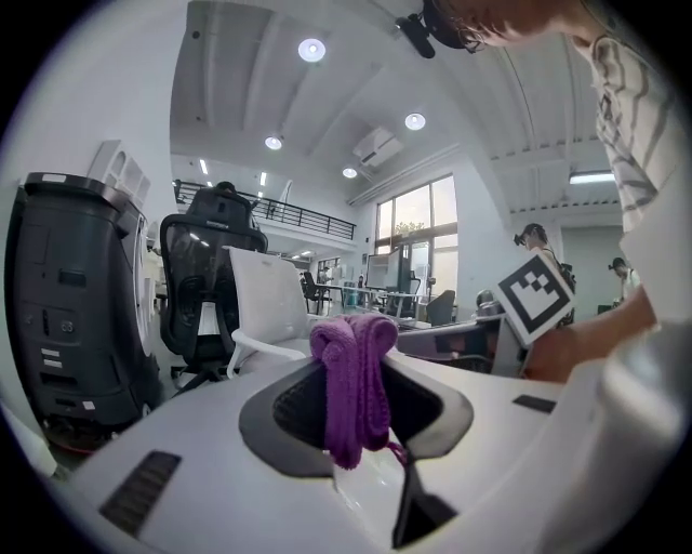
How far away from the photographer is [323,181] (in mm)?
6111

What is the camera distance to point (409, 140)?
4002 millimetres

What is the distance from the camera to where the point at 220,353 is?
0.630 meters

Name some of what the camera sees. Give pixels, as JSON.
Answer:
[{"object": "cloth", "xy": [356, 380]}]

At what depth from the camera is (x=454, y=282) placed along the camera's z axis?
12.646 ft

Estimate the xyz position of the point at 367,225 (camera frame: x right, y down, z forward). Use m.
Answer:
(0.755, -2.043, 6.504)

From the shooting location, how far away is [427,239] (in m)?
4.623

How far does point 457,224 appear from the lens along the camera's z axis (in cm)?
360.4

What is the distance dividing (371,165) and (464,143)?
4677 millimetres

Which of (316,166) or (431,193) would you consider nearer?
(431,193)

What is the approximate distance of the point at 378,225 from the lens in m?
6.355

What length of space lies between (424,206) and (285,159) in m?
5.175

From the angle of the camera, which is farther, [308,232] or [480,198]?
[308,232]

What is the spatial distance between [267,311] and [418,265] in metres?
4.896

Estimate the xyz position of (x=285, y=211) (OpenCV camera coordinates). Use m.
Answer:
(-2.383, -2.431, 5.754)

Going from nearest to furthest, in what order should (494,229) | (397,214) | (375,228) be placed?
(494,229) → (397,214) → (375,228)

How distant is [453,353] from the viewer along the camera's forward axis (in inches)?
5.19

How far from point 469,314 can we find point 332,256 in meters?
5.769
